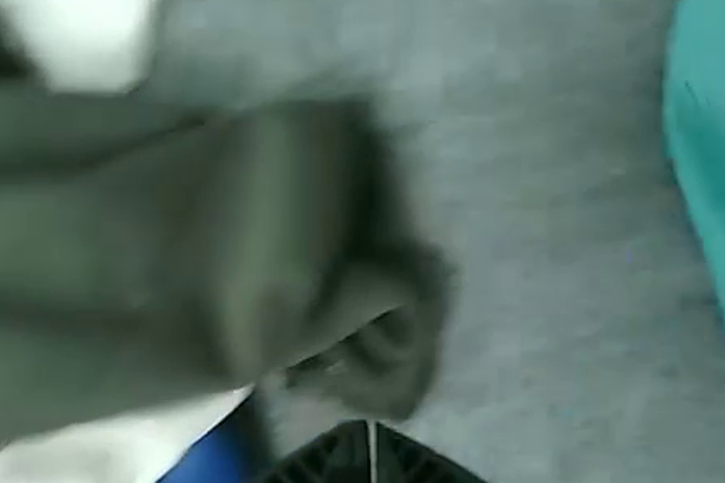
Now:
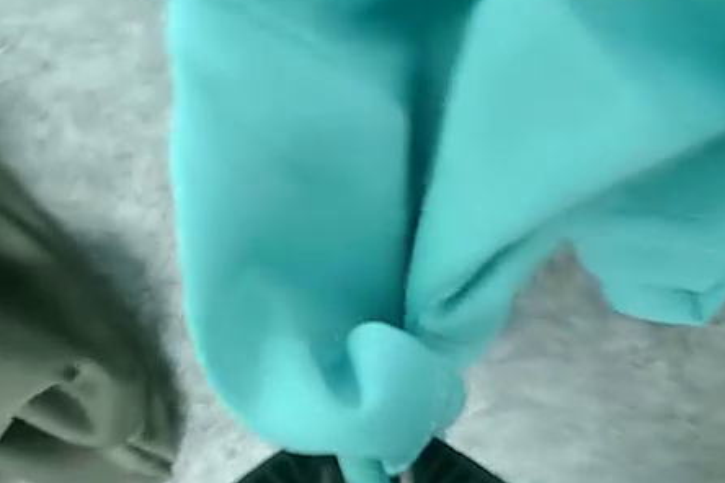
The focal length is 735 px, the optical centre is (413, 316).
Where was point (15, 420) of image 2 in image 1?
[357, 332]
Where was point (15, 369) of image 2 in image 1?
[386, 291]
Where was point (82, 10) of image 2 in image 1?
[472, 120]
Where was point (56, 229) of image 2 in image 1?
[408, 235]
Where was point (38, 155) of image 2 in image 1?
[413, 191]
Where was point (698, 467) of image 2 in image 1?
out of view
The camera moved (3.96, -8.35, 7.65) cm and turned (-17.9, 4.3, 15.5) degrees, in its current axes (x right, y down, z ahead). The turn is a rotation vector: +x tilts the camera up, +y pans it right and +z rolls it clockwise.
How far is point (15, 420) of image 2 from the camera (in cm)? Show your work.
Same point in image 1: (357, 332)
Lens distortion: small
Corrected for the turn = (357, 332) rotated by (17.9, -4.3, -15.5) degrees = (273, 121)
Disparity in y = 121 - 420 = -299 px
Pixels from centre = 121 - 316 = -195 px
Depth = (focal length * move down - pixels from centre * move ahead) / disparity = (735 * (-8.35) - (-195) * 7.65) / (-299) = (-6137.25 - (-1491.75)) / (-299) = -4645.5 / (-299) = 15.5 cm
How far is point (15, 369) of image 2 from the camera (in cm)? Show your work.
Same point in image 1: (386, 291)
Lens distortion: small
Corrected for the turn = (386, 291) rotated by (17.9, -4.3, -15.5) degrees = (289, 69)
Disparity in y = 69 - 369 = -300 px
Pixels from centre = 69 - 316 = -247 px
Depth = (focal length * move down - pixels from centre * move ahead) / disparity = (735 * (-8.35) - (-247) * 7.65) / (-300) = (-6137.25 - (-1889.55)) / (-300) = -4247.7 / (-300) = 14.2 cm
